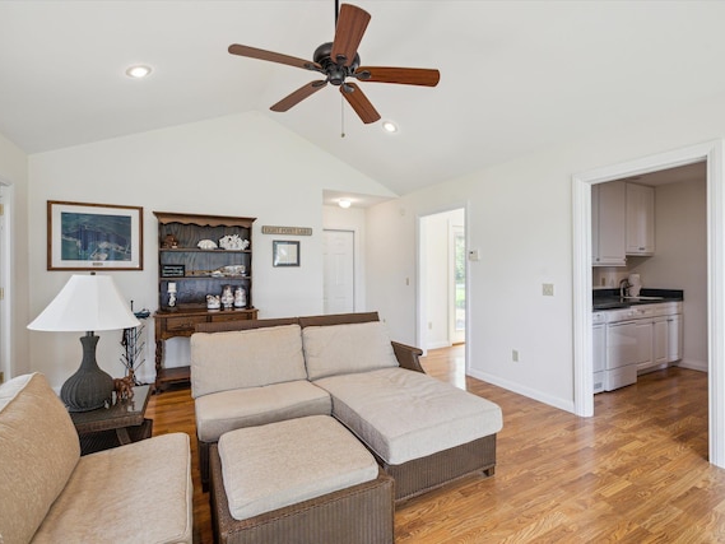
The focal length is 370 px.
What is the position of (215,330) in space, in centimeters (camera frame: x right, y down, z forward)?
(-108, 43, 278)

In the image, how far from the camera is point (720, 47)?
2.03m

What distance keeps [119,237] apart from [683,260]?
22.2 feet

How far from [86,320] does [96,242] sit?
265cm

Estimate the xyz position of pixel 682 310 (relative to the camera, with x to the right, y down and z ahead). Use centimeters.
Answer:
(410, 49, 470)

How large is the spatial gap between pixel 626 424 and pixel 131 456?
3404mm

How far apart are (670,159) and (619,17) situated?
108 cm

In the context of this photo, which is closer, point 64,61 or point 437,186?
point 64,61

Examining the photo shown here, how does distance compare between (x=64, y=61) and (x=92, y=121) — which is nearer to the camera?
(x=64, y=61)

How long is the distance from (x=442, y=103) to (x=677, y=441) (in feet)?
10.4

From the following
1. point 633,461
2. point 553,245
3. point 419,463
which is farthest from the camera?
point 553,245

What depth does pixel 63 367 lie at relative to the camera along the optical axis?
3.89m

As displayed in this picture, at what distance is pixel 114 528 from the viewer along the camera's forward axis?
3.82ft

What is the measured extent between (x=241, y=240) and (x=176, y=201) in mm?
813

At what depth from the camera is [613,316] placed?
3.80 meters

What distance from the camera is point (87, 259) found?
3939 mm

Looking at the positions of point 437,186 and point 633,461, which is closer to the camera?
point 633,461

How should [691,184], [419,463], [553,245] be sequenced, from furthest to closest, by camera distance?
[691,184] > [553,245] > [419,463]

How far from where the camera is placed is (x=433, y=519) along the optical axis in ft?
6.17

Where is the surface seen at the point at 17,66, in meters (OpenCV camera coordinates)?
(-2.10, -1.25, 2.32)

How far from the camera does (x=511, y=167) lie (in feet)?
12.3

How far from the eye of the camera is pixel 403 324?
559cm

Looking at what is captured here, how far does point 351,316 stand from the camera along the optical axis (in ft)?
10.6
